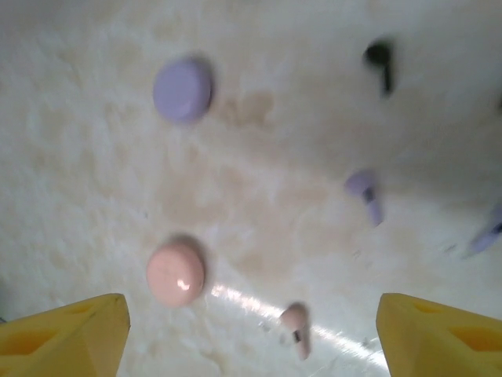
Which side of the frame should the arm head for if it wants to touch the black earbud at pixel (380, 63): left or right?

right

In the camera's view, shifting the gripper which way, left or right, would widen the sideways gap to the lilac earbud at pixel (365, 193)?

left

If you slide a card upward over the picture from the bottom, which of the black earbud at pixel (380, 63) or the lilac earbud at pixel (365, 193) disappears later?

the black earbud

